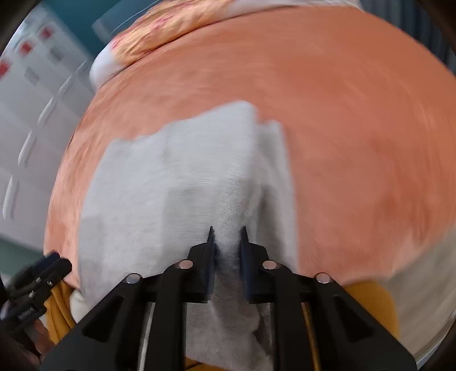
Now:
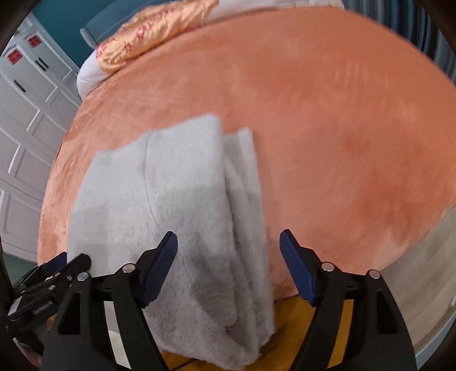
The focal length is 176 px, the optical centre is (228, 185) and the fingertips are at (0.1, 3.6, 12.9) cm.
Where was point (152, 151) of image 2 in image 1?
[175, 141]
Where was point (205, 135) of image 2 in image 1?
[237, 125]
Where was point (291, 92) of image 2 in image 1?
[317, 88]
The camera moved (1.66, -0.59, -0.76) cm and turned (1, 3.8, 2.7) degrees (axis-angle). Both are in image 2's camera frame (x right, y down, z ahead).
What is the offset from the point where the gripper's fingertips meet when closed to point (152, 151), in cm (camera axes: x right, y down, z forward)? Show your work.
In image 1: (175, 141)
Lens distortion: too large to triangulate
Depth ≈ 17.6 cm
Right of the camera ≈ -8.3 cm
Down from the camera ≈ -3.6 cm
Offset = (right, down, depth) - fingertips = (-8.3, -3.6, 17.6) - (0.1, 3.6, 12.9) = (-8.4, -7.2, 4.7) cm
Is that point where the fingertips would close? no
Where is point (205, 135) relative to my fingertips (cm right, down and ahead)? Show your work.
In image 1: (237, 125)
Lens distortion: too large to triangulate
Depth ≈ 16.3 cm
Right of the camera ≈ -2.2 cm
Down from the camera ≈ -4.8 cm
Offset = (right, down, depth) - fingertips = (-2.2, -4.8, 16.3) - (0.1, 3.6, 12.9) = (-2.3, -8.4, 3.4) cm
Is that point where the fingertips would close? no
